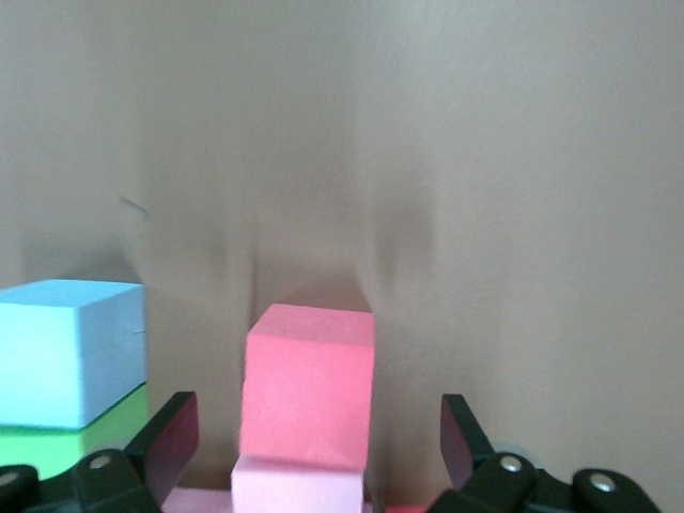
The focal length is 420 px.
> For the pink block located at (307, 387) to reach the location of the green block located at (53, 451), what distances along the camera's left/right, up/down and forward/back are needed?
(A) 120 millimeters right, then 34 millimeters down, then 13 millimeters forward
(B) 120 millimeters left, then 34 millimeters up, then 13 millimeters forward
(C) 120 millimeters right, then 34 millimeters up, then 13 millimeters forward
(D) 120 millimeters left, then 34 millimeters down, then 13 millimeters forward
(D)
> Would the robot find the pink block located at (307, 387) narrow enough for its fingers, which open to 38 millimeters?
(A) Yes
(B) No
(B)
